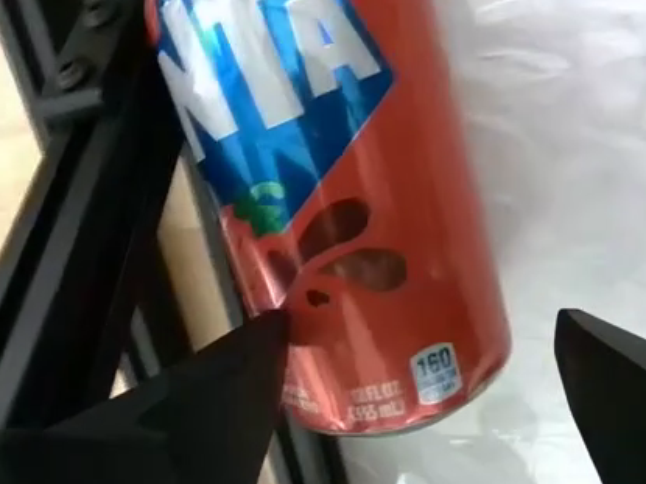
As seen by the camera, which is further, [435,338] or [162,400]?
[435,338]

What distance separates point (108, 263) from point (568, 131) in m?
0.120

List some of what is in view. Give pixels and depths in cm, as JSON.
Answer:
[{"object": "red can", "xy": [335, 190], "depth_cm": 9.5}]

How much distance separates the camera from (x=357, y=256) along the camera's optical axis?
0.098 m

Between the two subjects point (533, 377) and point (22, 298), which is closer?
point (22, 298)

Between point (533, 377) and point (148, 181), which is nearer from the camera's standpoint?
point (148, 181)

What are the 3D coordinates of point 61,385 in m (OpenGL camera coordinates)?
(-0.045, -0.025, -0.091)

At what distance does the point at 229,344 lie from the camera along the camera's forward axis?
8.6 cm

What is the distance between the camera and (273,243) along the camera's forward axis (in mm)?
101

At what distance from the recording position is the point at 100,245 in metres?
0.101

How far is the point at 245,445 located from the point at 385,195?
5.0 centimetres

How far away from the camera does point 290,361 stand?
10.9 cm

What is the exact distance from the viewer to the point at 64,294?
0.093 metres

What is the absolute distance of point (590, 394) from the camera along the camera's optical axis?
0.086m

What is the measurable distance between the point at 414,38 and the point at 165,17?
4.7 centimetres

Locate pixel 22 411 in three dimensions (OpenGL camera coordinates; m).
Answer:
(-0.048, -0.027, -0.085)

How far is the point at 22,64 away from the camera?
16.7 centimetres
